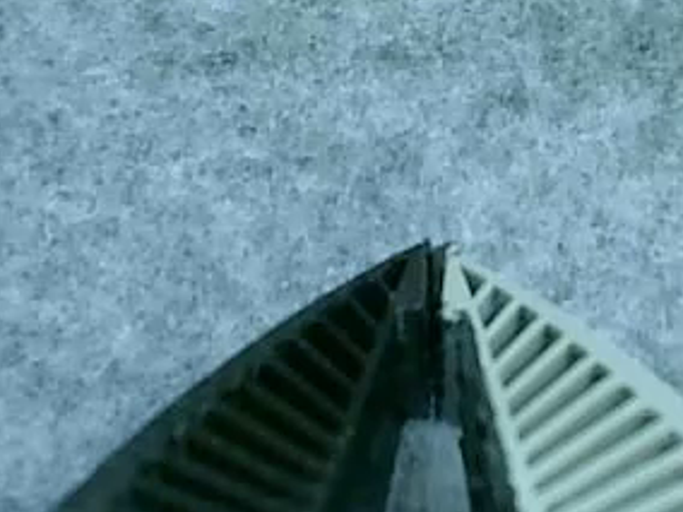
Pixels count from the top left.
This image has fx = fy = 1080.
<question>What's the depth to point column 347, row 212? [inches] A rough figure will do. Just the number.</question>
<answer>5</answer>
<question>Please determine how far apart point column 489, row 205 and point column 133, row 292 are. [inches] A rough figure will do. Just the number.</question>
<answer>2</answer>
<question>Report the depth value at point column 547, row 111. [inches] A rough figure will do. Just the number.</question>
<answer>5</answer>
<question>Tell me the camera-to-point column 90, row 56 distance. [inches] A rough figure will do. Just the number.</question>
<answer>6</answer>
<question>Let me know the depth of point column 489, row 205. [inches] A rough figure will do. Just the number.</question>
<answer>5</answer>
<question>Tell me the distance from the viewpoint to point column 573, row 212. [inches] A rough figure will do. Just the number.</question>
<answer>5</answer>
